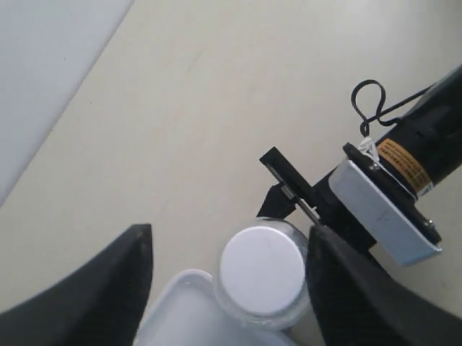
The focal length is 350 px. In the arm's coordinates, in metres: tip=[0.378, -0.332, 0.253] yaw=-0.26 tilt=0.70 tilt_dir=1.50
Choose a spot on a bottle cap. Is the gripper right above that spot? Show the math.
Bottle cap: pixel (261, 269)
Spot straight below the gripper: (249, 258)
Error right in the image ~ 0.005 m
Error up in the image ~ -0.005 m
Image right, in the arm's axes = (cos(yaw), sin(yaw)) = (cos(-0.26), sin(-0.26)) = (0.966, -0.257)
Image up, in the arm's axes = (-sin(yaw), cos(yaw)) = (0.257, 0.966)
Move = error right * image right + error up * image up = 0.005 * (0.966, -0.257) + (-0.005) * (0.257, 0.966) = (0.004, -0.006) m
New position = tip + move = (0.378, -0.332) + (0.004, -0.006) = (0.382, -0.338) m
Length of the move = sqrt(0.004**2 + (-0.006)**2) = 0.007 m
Lined up (within 0.02 m)? 0.007 < 0.02, so yes
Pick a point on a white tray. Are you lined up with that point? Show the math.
White tray: pixel (181, 313)
Spot straight below the gripper: (249, 258)
Error right in the image ~ -0.095 m
Error up in the image ~ -0.044 m
Image right, in the arm's axes = (cos(yaw), sin(yaw)) = (cos(-0.26), sin(-0.26)) = (0.966, -0.257)
Image up, in the arm's axes = (-sin(yaw), cos(yaw)) = (0.257, 0.966)
Move = error right * image right + error up * image up = -0.095 * (0.966, -0.257) + (-0.044) * (0.257, 0.966) = (-0.103, -0.018) m
New position = tip + move = (0.378, -0.332) + (-0.103, -0.018) = (0.275, -0.350) m
Length of the move = sqrt((-0.103)**2 + (-0.018)**2) = 0.105 m
Lined up (within 0.02 m)? 0.105 >= 0.02, so no
